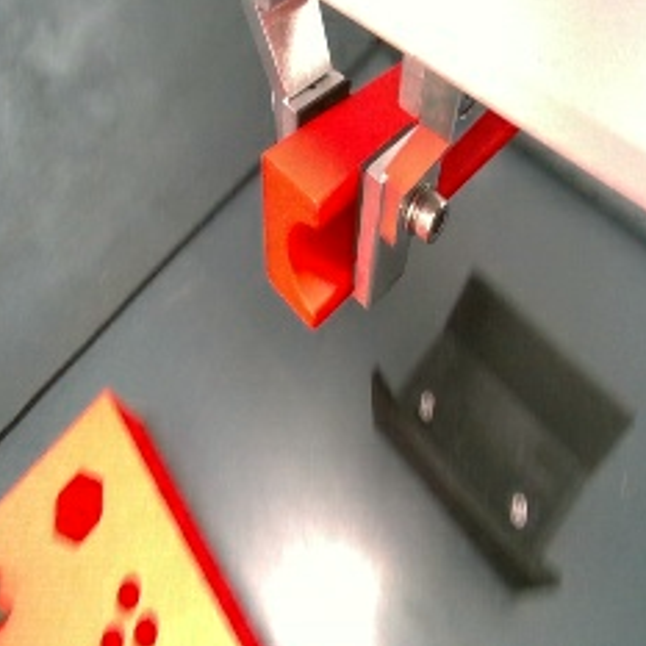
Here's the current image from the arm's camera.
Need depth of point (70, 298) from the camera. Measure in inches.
14.0 in
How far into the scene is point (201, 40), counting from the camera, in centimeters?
37.1 cm
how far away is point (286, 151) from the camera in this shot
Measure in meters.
0.125 m
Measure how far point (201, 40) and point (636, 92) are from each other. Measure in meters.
0.379 m
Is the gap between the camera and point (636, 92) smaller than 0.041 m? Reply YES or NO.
NO
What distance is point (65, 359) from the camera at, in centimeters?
35.8 cm
